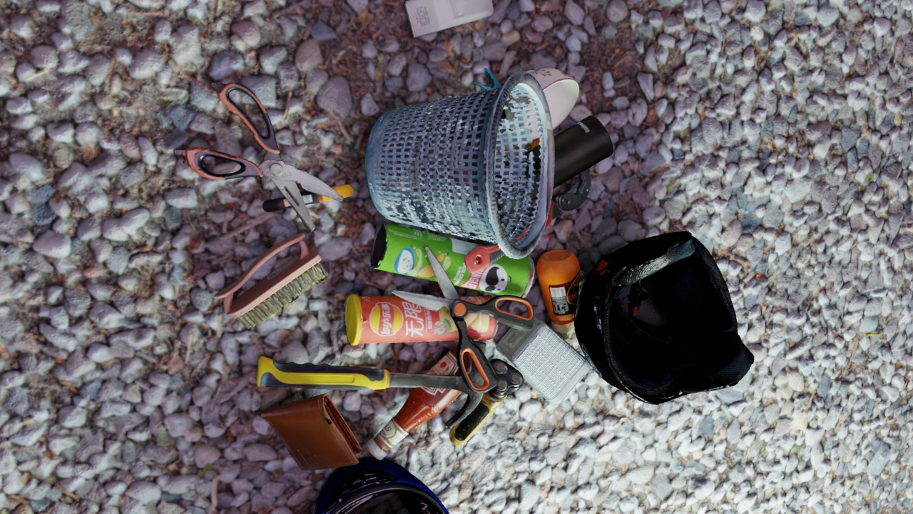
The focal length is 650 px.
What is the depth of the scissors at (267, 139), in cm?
85.8
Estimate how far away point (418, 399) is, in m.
0.961
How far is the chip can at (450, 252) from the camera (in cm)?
95.5
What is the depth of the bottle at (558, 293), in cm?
103.7
